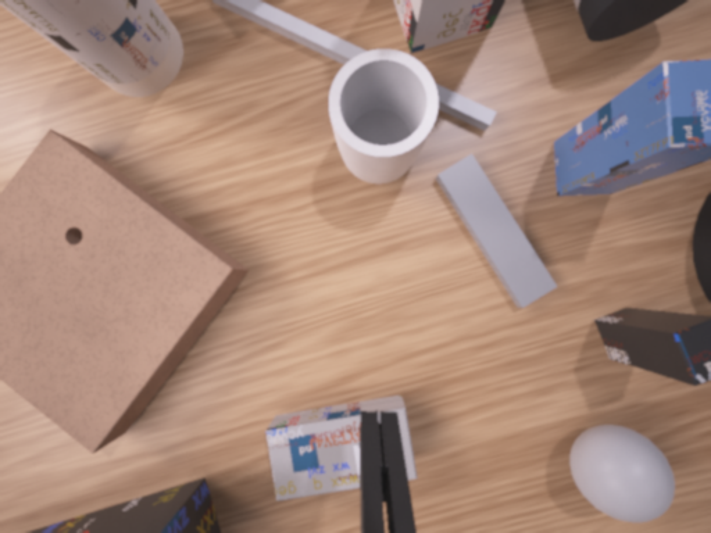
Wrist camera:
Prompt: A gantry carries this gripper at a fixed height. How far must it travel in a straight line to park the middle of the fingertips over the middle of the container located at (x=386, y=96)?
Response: 12.4 centimetres

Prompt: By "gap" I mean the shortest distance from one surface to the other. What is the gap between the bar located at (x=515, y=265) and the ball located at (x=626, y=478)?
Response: 7.0 centimetres

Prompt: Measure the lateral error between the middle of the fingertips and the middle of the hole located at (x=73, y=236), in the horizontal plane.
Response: 16.9 centimetres

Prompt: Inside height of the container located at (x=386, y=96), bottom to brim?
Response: 4.6 centimetres

